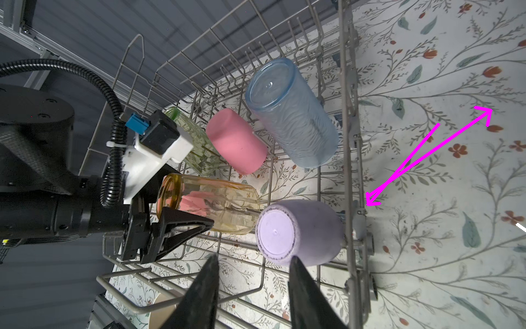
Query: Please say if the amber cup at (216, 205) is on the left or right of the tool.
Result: Left.
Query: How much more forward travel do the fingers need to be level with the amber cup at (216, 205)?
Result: 14.6 cm.
